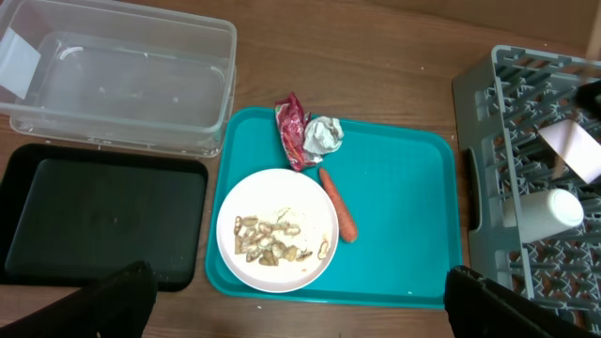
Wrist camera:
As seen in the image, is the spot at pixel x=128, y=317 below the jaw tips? yes
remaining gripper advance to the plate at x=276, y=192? 14.0 in
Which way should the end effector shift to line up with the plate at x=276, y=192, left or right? left
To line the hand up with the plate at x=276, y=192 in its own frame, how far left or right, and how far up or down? left: 1.6 in, then down: 6.9 in
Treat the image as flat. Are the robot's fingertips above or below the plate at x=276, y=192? below
